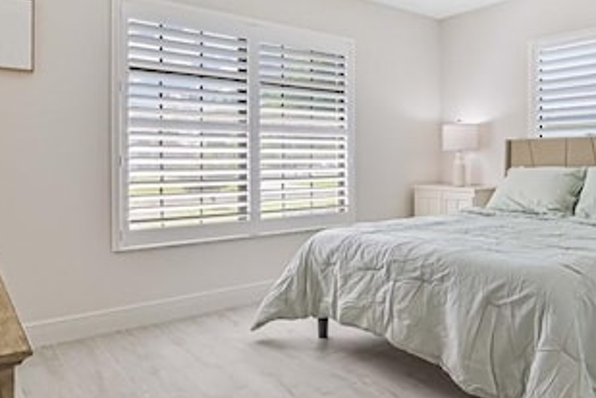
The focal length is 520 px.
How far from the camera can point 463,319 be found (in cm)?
218

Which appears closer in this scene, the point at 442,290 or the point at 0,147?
the point at 442,290

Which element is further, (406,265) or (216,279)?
(216,279)

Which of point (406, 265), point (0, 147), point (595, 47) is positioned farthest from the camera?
point (595, 47)

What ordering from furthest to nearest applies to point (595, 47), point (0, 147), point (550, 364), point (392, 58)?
point (392, 58)
point (595, 47)
point (0, 147)
point (550, 364)

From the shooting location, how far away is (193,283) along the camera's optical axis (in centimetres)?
397

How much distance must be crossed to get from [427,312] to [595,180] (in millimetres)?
1902

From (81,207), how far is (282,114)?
5.39 ft

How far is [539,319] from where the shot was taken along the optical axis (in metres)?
1.91

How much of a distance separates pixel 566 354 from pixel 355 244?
1.26 m

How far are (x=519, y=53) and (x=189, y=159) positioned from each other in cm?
307

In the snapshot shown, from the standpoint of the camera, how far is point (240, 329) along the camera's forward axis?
361cm

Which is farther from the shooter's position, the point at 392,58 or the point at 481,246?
the point at 392,58

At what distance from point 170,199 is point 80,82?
97cm

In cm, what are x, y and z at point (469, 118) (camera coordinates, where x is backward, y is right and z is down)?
(-504, 176, -82)

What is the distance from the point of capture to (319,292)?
121 inches

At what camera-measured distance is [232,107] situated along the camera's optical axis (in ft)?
13.2

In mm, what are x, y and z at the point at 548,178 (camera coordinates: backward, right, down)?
(-3661, 1876, -153)

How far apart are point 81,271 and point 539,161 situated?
141 inches

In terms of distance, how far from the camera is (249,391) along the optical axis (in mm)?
2666

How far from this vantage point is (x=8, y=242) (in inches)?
129

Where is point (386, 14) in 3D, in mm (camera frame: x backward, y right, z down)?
(-4900, 888, -1814)
